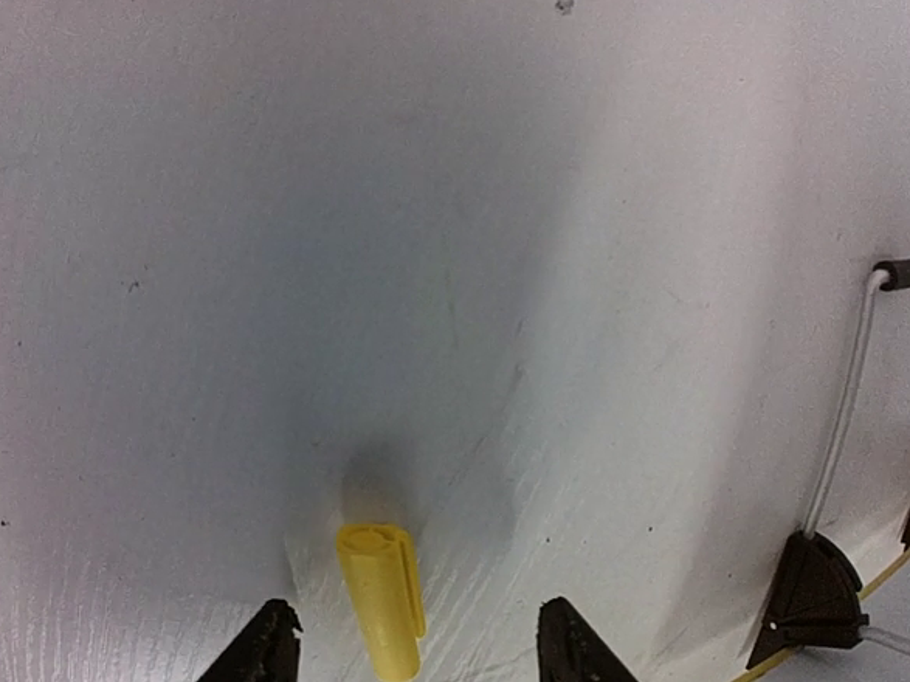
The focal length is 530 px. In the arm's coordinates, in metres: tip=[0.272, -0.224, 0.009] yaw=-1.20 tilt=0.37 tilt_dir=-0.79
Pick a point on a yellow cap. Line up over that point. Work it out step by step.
Yellow cap: pixel (379, 563)
Where the gripper would land: (415, 602)
Error right in the picture ~ -0.007 m
Error up in the picture ~ 0.013 m
Picture right, in the arm's axes = (cos(yaw), sin(yaw)) = (cos(-1.20), sin(-1.20)) = (0.362, -0.932)
Picture up, in the arm's axes = (-sin(yaw), cos(yaw)) = (0.932, 0.362)
Move = error right * picture right + error up * picture up = -0.007 * (0.362, -0.932) + 0.013 * (0.932, 0.362) = (0.010, 0.011) m
New position = tip + move = (0.272, -0.224) + (0.010, 0.011) = (0.282, -0.213) m
Length of the move = sqrt(0.010**2 + 0.011**2) = 0.015 m
Lined up already (within 0.02 m)? 0.015 < 0.02, so yes
